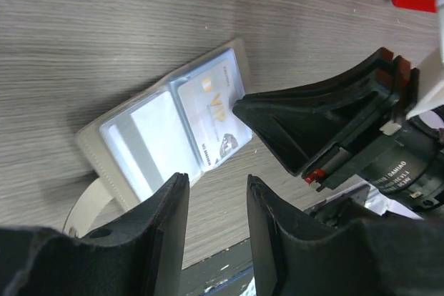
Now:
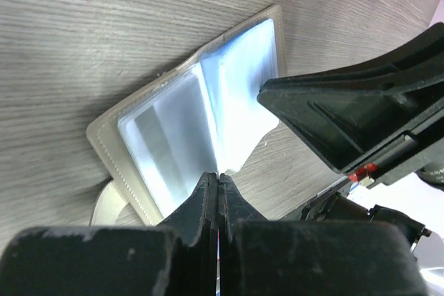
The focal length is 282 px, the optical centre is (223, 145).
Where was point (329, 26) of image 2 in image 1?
[310, 47]
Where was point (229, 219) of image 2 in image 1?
on the gripper
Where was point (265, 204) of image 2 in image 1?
hidden
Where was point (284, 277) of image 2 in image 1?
on the gripper
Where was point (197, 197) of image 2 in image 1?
on the gripper
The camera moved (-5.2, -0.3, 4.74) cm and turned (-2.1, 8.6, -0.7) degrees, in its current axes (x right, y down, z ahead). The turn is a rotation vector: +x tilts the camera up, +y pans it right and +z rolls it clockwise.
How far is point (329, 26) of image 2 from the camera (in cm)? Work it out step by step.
Same point in image 1: (310, 47)
Lens distortion: small
With the camera's turn undone = (310, 47) rotated by (2.1, -8.6, 0.7) degrees = (267, 40)
Disparity in x = 267 − 329 = -62 px
Pixels from centre = 267 − 223 = 44 px
Depth = (focal length × move right − pixels from centre × move ahead) / disparity = (282 × (-5.2) − 44 × 4.74) / (-62) = (-1466.4 − 208.56) / (-62) = -1674.96 / (-62) = 27.0 cm
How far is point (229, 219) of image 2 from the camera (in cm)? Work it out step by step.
Same point in image 1: it moves with the camera, so can't triangulate
Depth ≈ 8.4 cm
